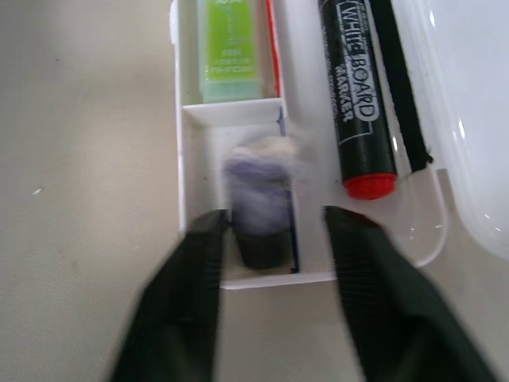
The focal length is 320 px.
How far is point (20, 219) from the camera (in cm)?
12.5
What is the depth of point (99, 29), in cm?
14.7
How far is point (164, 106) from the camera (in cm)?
13.6
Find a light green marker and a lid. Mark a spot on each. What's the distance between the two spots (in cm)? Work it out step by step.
Light green marker: at (231, 77), depth ≈ 11.4 cm
Lid: at (441, 43), depth ≈ 11.6 cm
Offset across the image ≈ 7.9 cm
Depth offset = 11.6 − 11.4 = 0.2 cm
Straight-line distance = √(offset across the image² + depth offset²) = √(7.9² + 0.2²) = 7.9 cm
